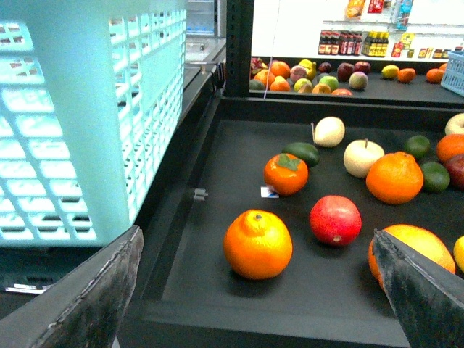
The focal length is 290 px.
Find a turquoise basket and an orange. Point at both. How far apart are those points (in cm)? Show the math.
Turquoise basket: pixel (80, 108), depth ≈ 17.2 cm
Orange: pixel (258, 243), depth ≈ 39.4 cm
Offset across the image ≈ 18.3 cm
Depth offset = 39.4 - 17.2 = 22.2 cm
Straight-line distance = √(offset across the image² + depth offset²) = √(18.3² + 22.2²) = 28.8 cm
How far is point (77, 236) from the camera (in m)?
0.235
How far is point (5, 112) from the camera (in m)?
0.168
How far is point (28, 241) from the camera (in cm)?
23.6
